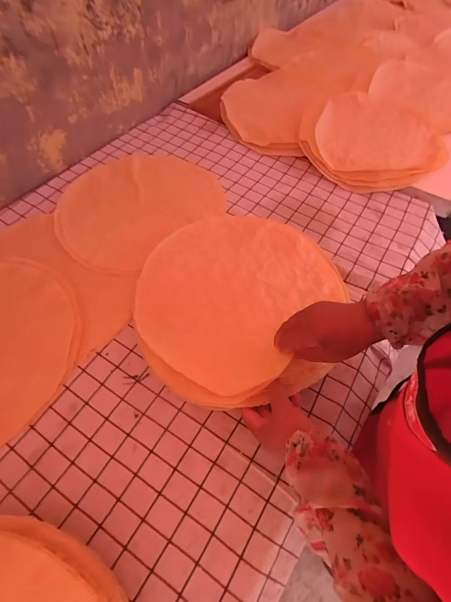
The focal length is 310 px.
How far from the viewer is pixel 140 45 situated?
0.83 meters

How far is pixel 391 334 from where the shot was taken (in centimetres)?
36.3

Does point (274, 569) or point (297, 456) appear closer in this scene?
point (297, 456)

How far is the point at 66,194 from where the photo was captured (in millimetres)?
727

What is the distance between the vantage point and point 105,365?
1.651 feet

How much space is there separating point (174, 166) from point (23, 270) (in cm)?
43.9

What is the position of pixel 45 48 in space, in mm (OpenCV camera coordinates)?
(-386, -542, 662)

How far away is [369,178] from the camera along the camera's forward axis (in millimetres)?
724

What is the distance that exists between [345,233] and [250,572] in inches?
23.55

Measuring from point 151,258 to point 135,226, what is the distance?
14.5cm

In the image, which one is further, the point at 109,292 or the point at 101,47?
the point at 101,47

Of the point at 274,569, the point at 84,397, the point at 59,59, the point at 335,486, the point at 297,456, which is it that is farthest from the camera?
the point at 59,59

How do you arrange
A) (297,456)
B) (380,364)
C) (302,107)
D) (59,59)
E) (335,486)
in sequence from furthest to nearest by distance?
(302,107)
(59,59)
(380,364)
(297,456)
(335,486)

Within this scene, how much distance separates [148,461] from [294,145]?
30.95 inches

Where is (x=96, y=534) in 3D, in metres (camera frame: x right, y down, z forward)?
(-0.163, 0.296, 0.390)

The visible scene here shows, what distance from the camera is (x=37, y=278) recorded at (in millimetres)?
595

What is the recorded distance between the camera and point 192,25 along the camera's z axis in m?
0.94

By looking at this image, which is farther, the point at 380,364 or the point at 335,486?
the point at 380,364

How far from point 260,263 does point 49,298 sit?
395 millimetres

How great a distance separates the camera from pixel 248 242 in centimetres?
61.0

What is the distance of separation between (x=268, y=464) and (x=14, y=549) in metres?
0.31

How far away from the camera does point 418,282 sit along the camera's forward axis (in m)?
0.34

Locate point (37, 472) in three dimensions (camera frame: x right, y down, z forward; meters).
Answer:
(-0.257, 0.235, 0.424)
